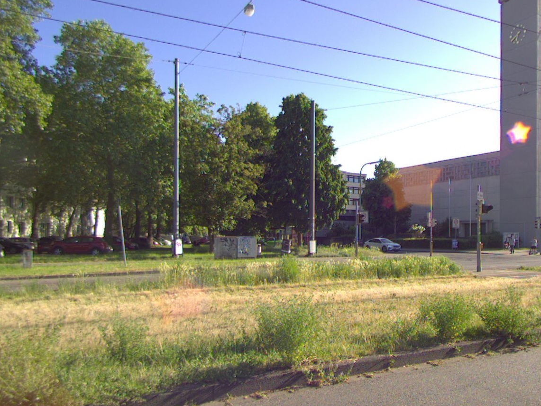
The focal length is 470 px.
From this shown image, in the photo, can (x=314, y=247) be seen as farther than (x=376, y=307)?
Yes

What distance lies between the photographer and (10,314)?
25.7 feet

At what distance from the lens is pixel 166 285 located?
11.7 metres

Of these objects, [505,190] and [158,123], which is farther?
[505,190]

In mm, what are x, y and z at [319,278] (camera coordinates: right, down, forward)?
(1430, 2070, 13224)

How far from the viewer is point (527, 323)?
611 centimetres

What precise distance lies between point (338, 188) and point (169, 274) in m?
39.1

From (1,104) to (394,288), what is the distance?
1076 inches

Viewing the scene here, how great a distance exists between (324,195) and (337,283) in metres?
36.6

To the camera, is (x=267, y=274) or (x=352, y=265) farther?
(x=352, y=265)

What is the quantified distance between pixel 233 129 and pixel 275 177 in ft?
52.4

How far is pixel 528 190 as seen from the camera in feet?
176

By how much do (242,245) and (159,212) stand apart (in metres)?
17.1

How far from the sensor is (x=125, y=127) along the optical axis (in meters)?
37.5

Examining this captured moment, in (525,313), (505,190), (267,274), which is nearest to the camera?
(525,313)

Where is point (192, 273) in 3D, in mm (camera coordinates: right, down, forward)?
(-2027, 1789, 12514)

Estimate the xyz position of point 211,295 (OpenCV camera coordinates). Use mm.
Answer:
(-1182, 1819, 9637)

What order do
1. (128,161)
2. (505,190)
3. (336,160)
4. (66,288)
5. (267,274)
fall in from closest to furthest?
(66,288) → (267,274) → (128,161) → (336,160) → (505,190)

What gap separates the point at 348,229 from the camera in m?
73.9

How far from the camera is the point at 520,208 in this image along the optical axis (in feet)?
178

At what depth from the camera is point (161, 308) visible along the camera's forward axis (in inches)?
329

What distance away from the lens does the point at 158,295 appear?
10259 mm

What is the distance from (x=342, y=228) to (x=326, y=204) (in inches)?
1154
